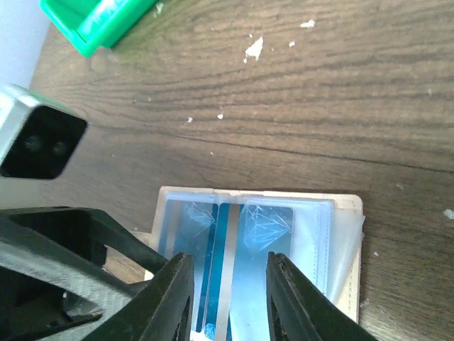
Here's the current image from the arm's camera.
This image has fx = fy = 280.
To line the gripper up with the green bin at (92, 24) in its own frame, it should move 6.1in to the left and 3.5in up.
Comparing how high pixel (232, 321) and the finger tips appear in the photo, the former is lower.
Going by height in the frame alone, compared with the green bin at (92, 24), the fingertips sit lower.
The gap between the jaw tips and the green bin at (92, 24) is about 12.8in.
